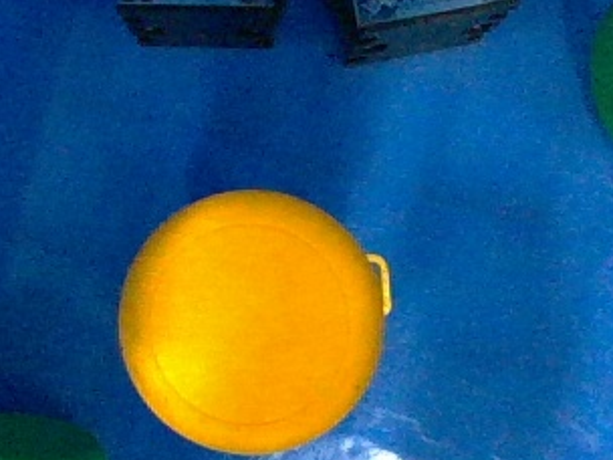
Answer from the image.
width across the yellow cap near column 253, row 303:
0.034 m
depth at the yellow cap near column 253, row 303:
0.104 m
